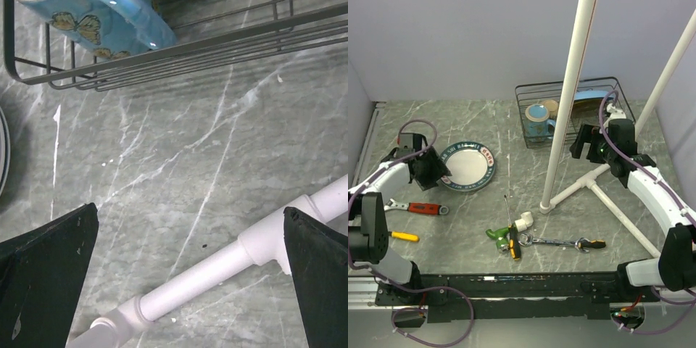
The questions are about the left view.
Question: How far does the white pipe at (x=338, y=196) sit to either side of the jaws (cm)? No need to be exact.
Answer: Roughly 11 cm to the right.

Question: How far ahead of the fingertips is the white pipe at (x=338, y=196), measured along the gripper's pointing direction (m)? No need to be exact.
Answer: Approx. 0.06 m.

